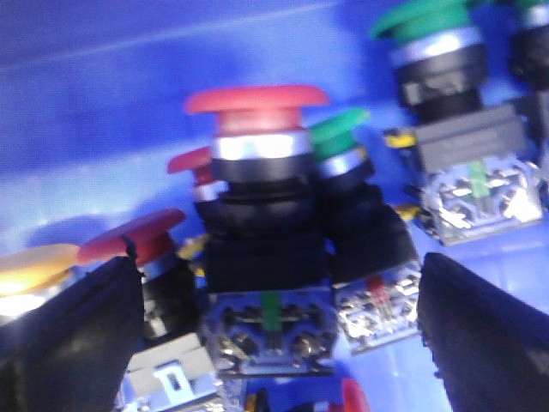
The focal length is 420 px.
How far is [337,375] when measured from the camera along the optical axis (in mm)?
167

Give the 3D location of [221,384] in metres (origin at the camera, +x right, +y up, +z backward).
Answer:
(-0.018, -0.066, -0.141)

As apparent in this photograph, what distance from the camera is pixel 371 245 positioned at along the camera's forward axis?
134 millimetres

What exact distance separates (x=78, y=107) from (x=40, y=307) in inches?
4.40

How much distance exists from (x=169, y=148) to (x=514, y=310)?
131mm

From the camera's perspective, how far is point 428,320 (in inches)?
3.89

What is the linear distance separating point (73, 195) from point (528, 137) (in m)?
0.168

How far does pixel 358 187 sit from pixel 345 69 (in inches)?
2.04

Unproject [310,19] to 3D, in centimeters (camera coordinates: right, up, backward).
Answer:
(1.4, 6.4, -16.2)

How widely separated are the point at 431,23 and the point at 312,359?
0.349 feet

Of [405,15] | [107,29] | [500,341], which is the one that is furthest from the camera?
[107,29]

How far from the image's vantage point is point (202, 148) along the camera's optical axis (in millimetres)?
135

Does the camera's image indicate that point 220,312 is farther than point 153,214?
No

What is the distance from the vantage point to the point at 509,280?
16.6 centimetres

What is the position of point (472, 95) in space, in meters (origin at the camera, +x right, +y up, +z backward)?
(0.064, 0.029, -0.137)

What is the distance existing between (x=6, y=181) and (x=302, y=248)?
0.434 ft

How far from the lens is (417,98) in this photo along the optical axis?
140mm

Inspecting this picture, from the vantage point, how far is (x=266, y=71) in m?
0.164

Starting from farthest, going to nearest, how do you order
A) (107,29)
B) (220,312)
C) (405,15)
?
(107,29), (405,15), (220,312)

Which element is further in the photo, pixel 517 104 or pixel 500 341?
pixel 517 104

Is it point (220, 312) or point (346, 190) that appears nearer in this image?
point (220, 312)

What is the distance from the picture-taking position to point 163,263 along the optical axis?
13.8 centimetres

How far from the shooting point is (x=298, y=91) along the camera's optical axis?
10.2 cm
